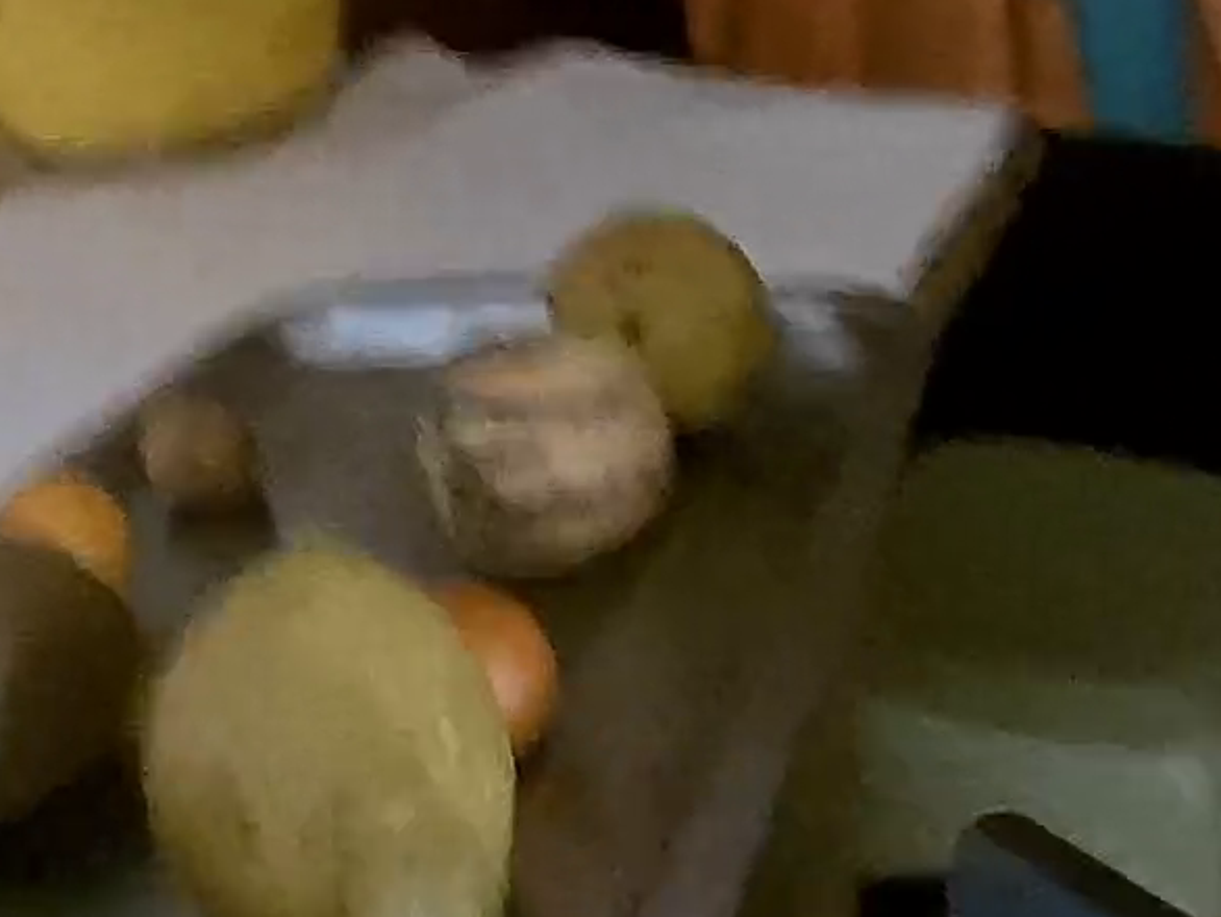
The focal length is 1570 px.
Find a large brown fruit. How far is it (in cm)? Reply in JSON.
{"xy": [549, 440], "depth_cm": 29.5}
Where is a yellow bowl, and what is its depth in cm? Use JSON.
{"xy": [132, 46], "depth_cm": 61.2}
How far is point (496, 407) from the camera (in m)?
0.297
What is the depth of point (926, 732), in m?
0.694
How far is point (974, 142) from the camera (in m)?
0.548
